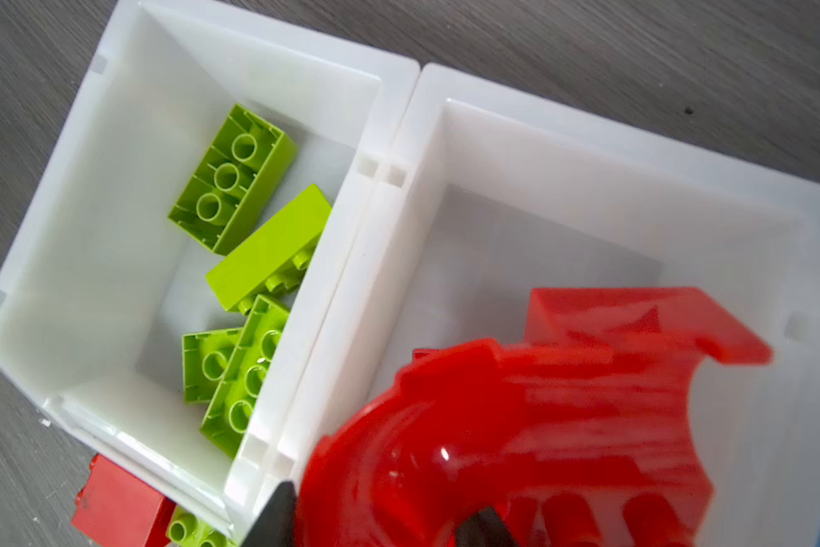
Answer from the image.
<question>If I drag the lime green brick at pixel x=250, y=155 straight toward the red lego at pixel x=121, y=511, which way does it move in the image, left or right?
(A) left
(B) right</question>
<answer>A</answer>
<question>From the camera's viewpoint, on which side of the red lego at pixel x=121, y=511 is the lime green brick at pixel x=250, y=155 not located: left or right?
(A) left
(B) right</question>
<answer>A</answer>
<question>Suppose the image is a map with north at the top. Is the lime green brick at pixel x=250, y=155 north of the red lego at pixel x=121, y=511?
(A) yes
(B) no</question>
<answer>A</answer>
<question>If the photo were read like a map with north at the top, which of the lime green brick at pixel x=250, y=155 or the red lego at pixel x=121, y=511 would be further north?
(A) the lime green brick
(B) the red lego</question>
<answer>A</answer>
